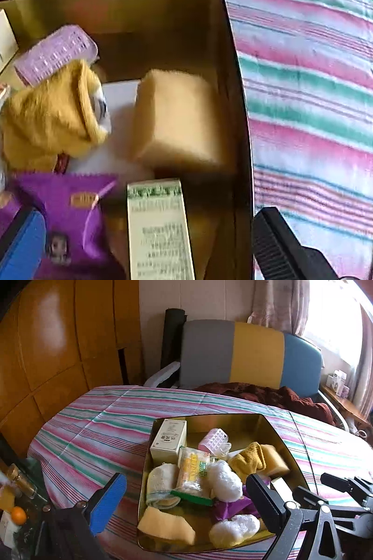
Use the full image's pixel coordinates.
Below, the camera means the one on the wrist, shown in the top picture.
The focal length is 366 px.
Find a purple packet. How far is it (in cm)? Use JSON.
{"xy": [73, 233], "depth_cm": 17.7}
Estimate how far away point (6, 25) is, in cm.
33.0
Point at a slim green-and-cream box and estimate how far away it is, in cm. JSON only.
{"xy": [162, 245], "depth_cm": 17.3}
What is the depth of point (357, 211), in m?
0.211
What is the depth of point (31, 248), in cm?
9.9
